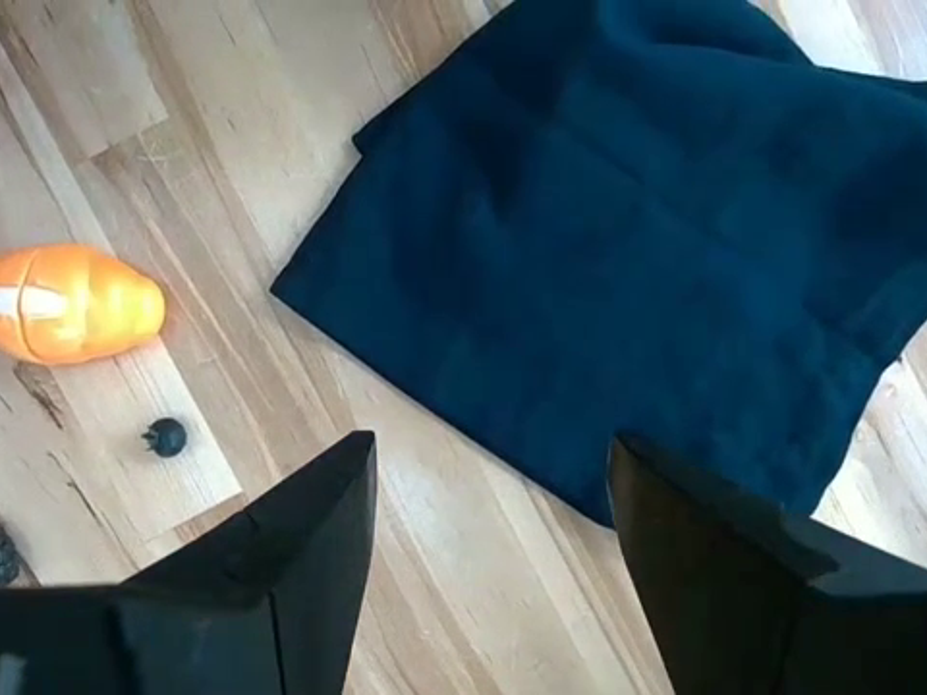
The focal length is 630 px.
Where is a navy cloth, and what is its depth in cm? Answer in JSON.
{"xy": [659, 251], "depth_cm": 24.5}
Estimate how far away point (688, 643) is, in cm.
7.8
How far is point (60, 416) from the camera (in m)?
0.246
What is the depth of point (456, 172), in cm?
24.2
